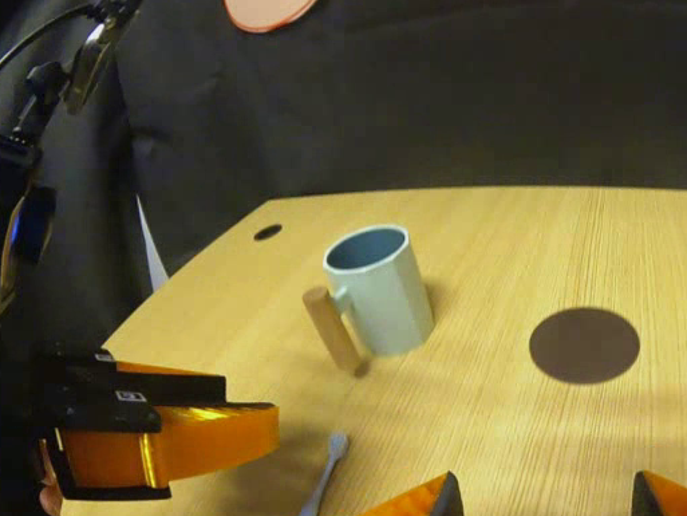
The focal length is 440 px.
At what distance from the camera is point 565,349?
11.84 inches

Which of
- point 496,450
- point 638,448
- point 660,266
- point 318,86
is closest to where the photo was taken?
point 638,448

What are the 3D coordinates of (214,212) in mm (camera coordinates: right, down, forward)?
(-286, -110, 893)

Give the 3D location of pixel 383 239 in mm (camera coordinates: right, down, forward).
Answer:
(36, -19, 385)

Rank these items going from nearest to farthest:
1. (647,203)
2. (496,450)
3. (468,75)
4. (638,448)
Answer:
(638,448) → (496,450) → (647,203) → (468,75)

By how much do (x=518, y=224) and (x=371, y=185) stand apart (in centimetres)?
32.8

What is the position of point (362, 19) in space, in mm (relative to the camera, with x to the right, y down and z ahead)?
(-19, -400, 563)

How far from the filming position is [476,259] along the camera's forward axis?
466 millimetres

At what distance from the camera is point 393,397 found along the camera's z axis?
326 mm

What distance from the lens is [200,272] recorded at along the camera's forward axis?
0.710 m

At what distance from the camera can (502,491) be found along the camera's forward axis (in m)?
0.218

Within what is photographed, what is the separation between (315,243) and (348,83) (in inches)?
11.43

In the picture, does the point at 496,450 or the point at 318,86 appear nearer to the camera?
the point at 496,450

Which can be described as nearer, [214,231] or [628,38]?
[628,38]

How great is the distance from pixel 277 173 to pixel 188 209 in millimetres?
219

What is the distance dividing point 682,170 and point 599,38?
0.237 metres

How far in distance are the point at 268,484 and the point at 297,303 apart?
252 mm

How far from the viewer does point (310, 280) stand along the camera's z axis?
0.548 metres

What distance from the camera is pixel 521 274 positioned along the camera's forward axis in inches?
16.34

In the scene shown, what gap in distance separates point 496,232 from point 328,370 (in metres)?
0.283

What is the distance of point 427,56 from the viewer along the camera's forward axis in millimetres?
547

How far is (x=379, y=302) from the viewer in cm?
34.3
